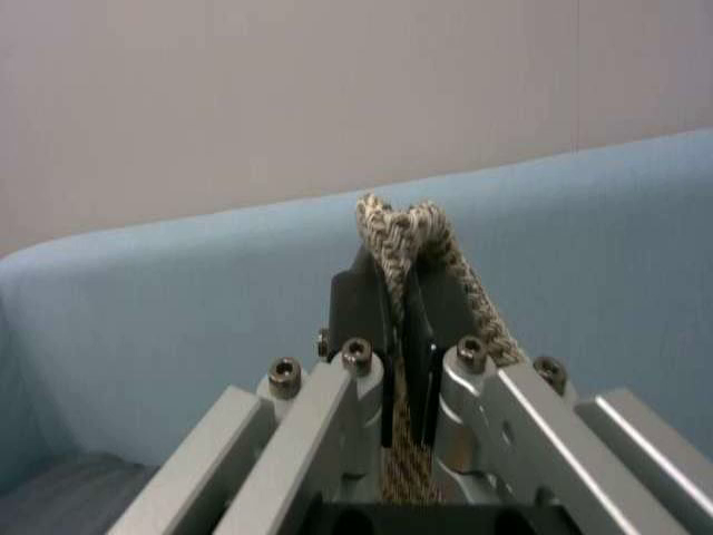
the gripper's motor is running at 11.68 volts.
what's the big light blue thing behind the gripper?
looks like a couch

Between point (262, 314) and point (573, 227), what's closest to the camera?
Point (573, 227).

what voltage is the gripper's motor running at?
11.68 volts

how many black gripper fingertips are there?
two

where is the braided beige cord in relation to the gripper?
it's held between the gripper's two black fingertips.

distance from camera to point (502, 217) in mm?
About 461 mm.

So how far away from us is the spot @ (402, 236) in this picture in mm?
About 119 mm.

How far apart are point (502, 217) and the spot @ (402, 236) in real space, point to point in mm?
About 388 mm.

